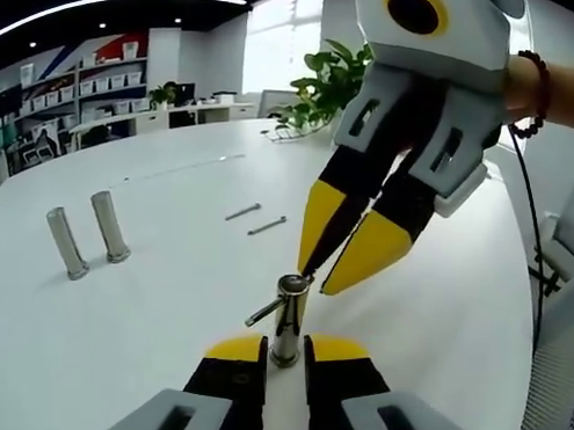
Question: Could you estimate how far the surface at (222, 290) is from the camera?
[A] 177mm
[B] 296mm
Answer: [A] 177mm

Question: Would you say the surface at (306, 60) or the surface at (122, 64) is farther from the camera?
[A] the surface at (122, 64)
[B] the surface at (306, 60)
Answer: [A] the surface at (122, 64)

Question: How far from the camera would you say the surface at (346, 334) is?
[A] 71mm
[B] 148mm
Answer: [B] 148mm

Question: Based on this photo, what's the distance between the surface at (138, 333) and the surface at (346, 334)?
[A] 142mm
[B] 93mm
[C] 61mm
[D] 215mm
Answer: [A] 142mm

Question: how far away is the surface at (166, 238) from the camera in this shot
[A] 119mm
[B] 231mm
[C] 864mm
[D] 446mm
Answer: [B] 231mm

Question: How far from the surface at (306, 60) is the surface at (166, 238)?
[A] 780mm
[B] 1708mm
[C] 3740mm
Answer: [A] 780mm

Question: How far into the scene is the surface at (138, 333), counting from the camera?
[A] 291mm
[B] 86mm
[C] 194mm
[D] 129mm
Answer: [D] 129mm

